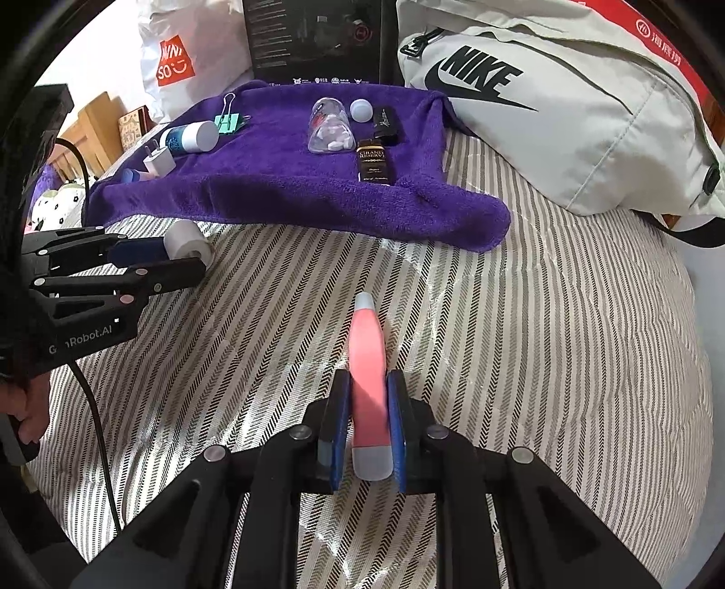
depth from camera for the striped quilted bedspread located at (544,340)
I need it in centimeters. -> 13.7 centimeters
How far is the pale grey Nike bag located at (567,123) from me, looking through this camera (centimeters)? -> 13.7 centimeters
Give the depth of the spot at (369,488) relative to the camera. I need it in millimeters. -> 103 millimeters
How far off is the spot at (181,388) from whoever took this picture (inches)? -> 4.8 inches
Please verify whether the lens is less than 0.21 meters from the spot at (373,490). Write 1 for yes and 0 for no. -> 1
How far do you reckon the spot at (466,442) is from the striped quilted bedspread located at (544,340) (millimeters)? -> 98 millimeters
